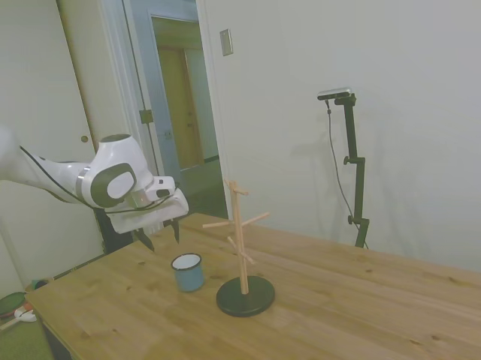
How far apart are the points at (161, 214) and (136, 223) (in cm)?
7.1
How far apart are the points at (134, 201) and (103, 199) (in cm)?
11.3
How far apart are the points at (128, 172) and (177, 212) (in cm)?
19.2
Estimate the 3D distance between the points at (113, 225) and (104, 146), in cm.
23.1
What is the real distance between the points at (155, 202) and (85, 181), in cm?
19.5
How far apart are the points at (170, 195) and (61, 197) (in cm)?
23.9
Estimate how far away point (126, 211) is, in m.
0.757
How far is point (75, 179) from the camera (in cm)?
62.0
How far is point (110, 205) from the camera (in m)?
0.631
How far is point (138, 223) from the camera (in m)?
0.783
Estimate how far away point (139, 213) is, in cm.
77.1
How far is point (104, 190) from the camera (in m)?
0.606
